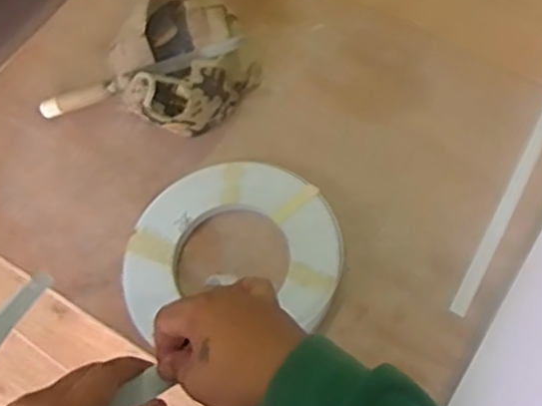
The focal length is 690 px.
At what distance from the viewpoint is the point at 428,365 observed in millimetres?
808

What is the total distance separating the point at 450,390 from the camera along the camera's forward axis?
790 mm

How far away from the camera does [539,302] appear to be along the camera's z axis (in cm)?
80.6

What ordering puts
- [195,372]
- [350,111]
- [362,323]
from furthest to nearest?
[350,111]
[362,323]
[195,372]

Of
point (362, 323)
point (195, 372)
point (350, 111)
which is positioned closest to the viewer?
point (195, 372)

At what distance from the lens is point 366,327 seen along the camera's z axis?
84.0cm

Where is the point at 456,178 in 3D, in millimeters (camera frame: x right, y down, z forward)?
(255, -34, 921)

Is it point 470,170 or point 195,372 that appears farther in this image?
point 470,170

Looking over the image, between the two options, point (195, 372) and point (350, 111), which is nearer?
point (195, 372)

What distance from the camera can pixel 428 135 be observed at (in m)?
0.956

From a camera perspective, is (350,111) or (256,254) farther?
(350,111)

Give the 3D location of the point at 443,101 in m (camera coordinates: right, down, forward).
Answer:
(0.252, -0.147, 0.979)

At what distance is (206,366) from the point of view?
44.7 cm

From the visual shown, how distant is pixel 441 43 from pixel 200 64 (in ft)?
1.220

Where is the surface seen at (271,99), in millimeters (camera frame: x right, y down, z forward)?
(3, -149, 998)

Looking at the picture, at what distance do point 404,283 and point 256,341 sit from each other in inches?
17.52

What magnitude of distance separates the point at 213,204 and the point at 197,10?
0.841 feet

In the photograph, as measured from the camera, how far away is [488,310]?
0.831 m

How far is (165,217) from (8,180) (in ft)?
0.796

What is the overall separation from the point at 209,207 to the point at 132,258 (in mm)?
115

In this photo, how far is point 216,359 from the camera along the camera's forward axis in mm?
445

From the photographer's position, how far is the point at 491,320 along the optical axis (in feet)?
2.704

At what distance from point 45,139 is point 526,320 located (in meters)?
0.698
